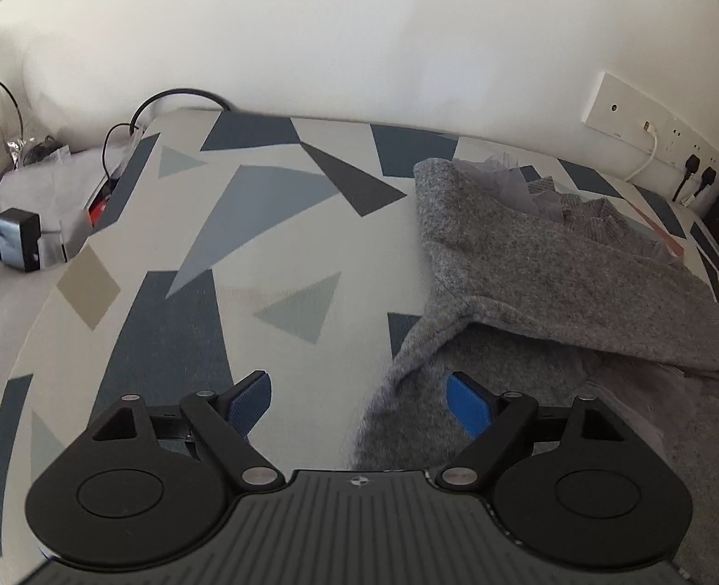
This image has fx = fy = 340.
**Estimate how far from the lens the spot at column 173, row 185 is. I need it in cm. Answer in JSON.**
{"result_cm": 27.8}

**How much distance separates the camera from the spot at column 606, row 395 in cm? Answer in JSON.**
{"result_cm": 17.1}

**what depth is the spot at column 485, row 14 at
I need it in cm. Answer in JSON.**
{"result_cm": 26.3}

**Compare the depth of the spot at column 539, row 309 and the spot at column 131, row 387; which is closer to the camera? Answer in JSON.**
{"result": "spot at column 131, row 387"}

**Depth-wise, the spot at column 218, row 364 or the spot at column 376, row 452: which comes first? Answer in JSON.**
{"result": "spot at column 376, row 452"}

